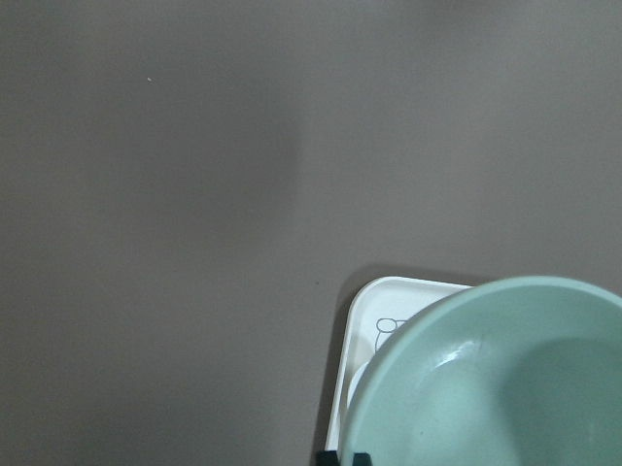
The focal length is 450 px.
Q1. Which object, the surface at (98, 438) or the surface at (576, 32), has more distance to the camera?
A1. surface at (576, 32)

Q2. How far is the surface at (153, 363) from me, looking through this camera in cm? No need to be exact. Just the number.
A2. 31

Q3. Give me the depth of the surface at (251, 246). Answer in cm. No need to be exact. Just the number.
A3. 33

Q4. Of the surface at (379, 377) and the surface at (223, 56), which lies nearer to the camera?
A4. surface at (379, 377)

